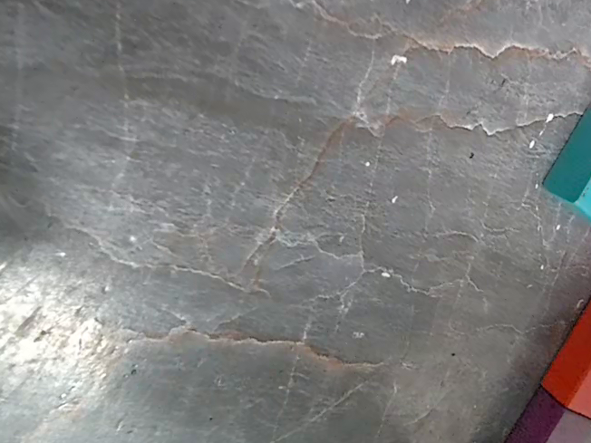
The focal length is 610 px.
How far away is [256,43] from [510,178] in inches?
3.65

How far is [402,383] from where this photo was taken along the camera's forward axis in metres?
0.195

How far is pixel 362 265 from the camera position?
0.170 m

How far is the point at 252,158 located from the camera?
14.3 centimetres

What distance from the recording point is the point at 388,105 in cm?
15.3

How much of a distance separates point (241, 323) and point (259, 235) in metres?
0.023

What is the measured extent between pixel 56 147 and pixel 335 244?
71 millimetres

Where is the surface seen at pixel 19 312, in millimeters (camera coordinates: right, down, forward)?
(-55, 17, 136)

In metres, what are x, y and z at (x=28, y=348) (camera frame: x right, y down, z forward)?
(-0.055, 0.024, 0.139)

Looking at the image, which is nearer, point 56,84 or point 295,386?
point 56,84

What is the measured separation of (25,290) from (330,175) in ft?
0.231

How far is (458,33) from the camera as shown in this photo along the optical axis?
0.504ft

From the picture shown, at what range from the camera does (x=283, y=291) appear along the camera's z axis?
0.161 m

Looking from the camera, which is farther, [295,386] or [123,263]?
[295,386]

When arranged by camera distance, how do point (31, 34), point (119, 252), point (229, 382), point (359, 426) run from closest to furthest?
point (31, 34) < point (119, 252) < point (229, 382) < point (359, 426)

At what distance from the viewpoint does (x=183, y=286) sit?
149 mm

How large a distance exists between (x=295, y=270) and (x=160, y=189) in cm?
4.1

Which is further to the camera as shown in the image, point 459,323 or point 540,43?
point 459,323

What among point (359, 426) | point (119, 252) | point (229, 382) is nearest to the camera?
point (119, 252)

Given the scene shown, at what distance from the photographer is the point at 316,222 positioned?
157 millimetres

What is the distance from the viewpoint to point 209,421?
167mm

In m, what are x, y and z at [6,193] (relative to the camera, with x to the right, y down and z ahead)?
(-0.054, -0.006, 0.125)
